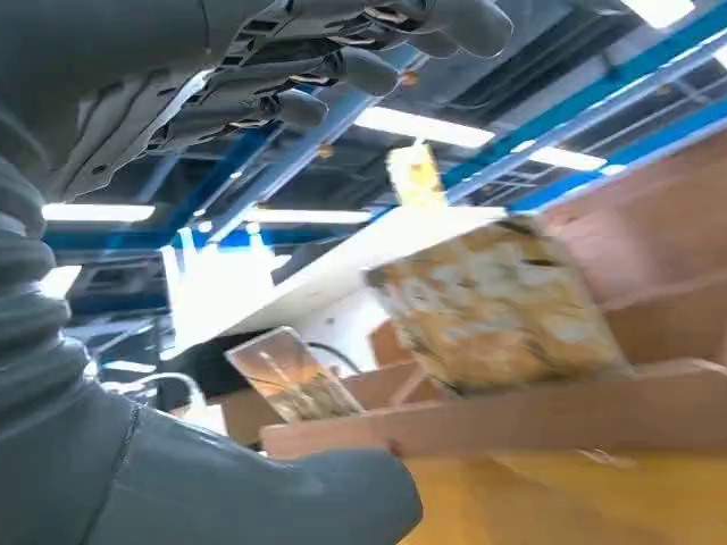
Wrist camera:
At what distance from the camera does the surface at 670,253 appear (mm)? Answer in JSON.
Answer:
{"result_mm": 197}
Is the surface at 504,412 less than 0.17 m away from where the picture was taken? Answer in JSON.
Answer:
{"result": true}
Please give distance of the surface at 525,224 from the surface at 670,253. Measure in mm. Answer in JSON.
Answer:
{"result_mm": 144}
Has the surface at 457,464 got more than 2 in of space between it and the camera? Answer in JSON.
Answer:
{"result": true}
